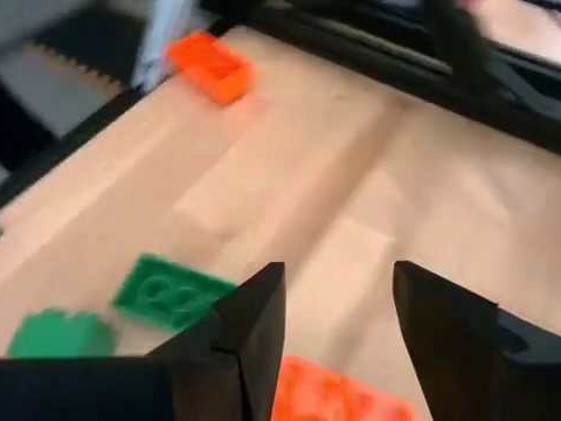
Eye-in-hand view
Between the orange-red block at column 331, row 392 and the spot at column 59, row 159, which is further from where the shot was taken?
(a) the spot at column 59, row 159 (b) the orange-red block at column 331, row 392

(a) the spot at column 59, row 159

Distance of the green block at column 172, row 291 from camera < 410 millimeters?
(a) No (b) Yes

(b) Yes

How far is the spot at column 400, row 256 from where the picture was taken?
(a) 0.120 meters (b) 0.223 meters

(b) 0.223 meters

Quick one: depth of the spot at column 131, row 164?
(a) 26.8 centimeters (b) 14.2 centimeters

(a) 26.8 centimeters

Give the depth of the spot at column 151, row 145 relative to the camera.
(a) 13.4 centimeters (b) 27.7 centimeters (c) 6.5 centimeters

(b) 27.7 centimeters

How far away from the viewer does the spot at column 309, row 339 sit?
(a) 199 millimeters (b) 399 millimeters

(a) 199 millimeters

